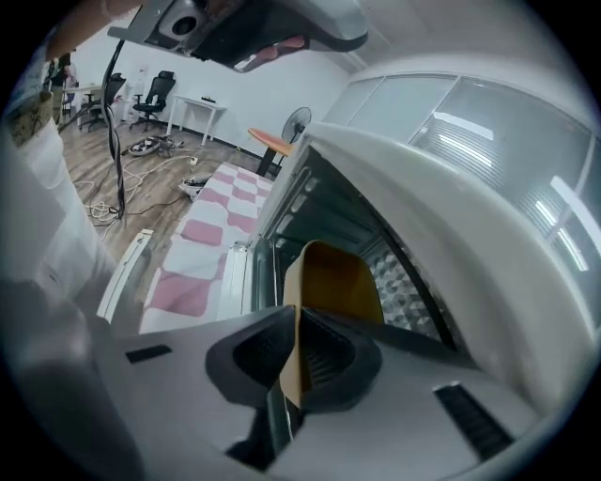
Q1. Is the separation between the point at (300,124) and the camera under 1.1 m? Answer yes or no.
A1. no

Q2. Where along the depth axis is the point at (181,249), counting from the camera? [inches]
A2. I'd say 8.3 in.

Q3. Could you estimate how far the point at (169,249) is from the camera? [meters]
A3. I'd estimate 0.196 m.

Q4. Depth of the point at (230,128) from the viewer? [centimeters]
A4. Maybe 214.3 cm.

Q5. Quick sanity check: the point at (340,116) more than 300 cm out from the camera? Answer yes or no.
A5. no

